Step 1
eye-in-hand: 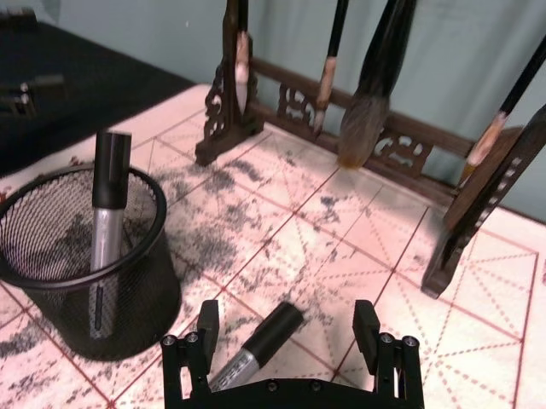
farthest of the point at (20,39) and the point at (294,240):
the point at (20,39)
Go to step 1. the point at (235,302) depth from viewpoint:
25.1 centimeters
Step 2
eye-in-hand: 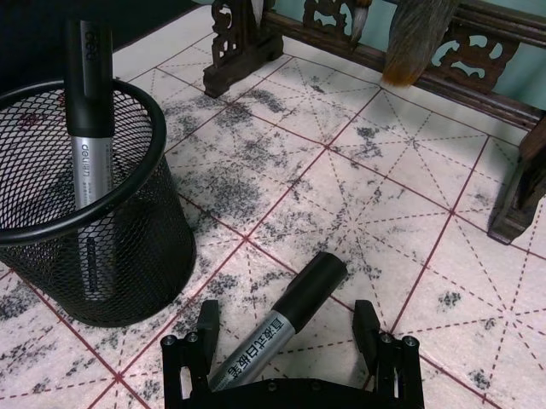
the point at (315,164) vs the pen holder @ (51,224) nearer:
the pen holder @ (51,224)
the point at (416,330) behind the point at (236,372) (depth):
2.6 centimeters
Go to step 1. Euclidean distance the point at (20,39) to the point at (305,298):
64.3 centimeters
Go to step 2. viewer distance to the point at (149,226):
14.3 centimeters
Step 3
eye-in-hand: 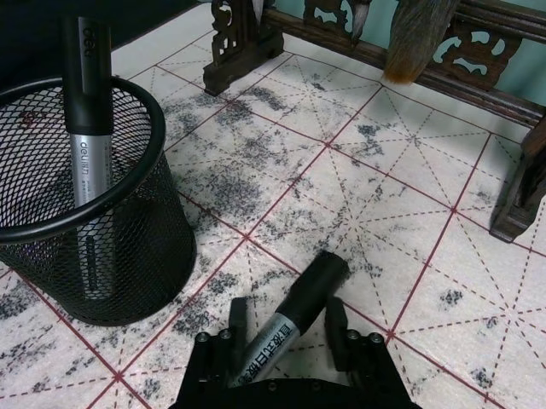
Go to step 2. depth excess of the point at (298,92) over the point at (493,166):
5.1 centimeters
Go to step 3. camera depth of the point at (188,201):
23.0 centimeters
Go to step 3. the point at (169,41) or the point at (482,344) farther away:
the point at (169,41)
